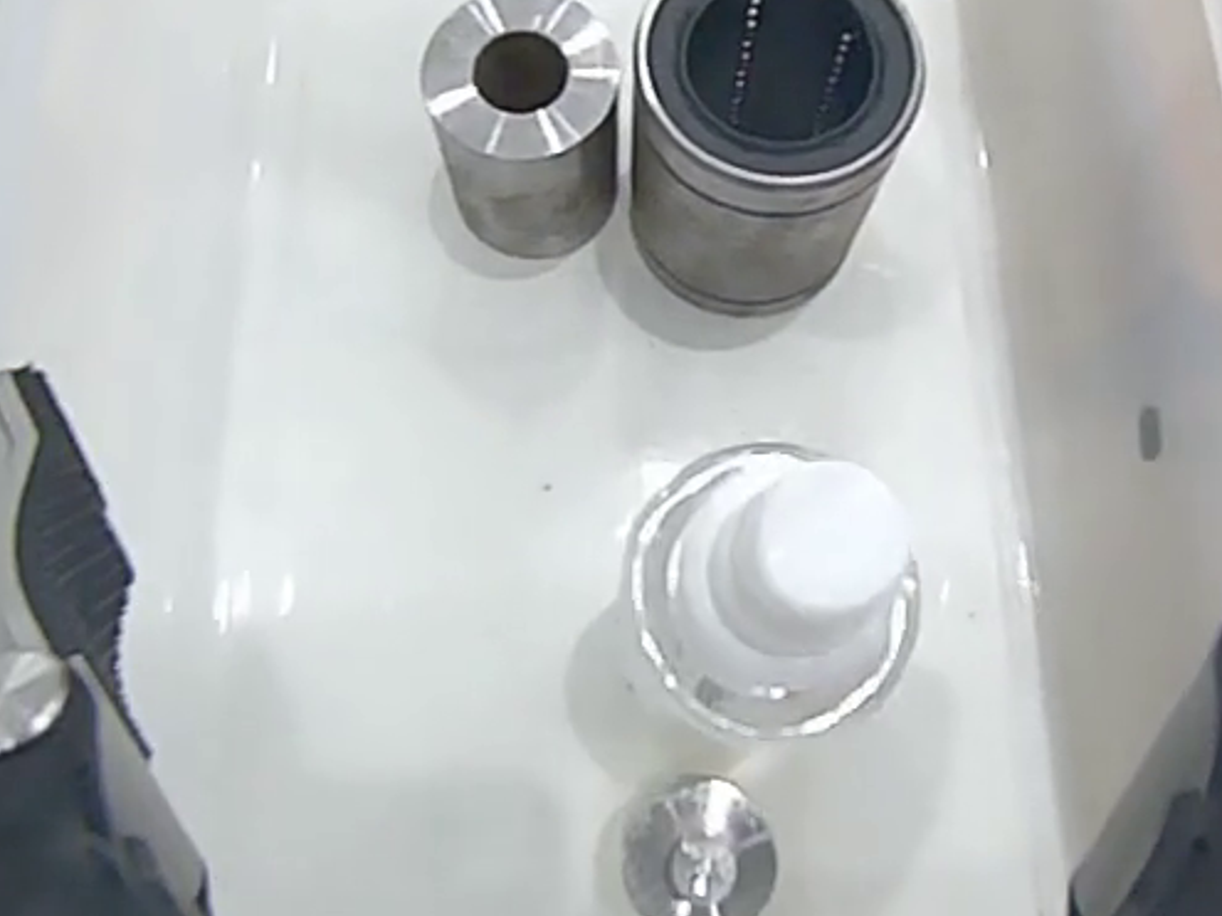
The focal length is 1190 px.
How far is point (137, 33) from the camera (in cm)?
23.6
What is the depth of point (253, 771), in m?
0.231
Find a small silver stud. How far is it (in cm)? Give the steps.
Pixel: (694, 857)
Endpoints: (625, 889), (768, 828)
Size in pixels = sqrt((768 - 625)^2 + (889 - 828)^2) = 155 px
True size: about 2.5 cm
Distance from the camera = focal length * true size / size in pixels = 1190 * 2.5 / 155 = 19.2 cm
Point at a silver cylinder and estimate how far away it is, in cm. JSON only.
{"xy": [514, 114], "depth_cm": 22.6}
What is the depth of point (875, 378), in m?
0.264
